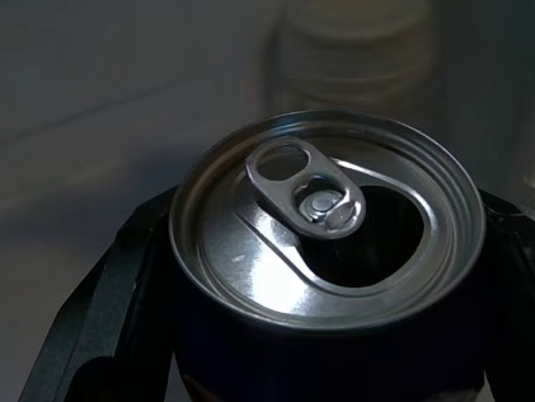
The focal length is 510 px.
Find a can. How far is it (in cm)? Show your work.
Location: (322, 253)
Edge pixels: (180, 279), (480, 276)
Size in pixels = sqrt((480 - 180)^2 + (279 - 276)^2) = 300 px
True size ≈ 4.6 cm
Depth = focal length * true size / size in pixels = 510 * 4.6 / 300 = 7.8 cm
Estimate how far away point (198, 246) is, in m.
0.08
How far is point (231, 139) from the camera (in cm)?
8.8
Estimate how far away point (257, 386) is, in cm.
6.5
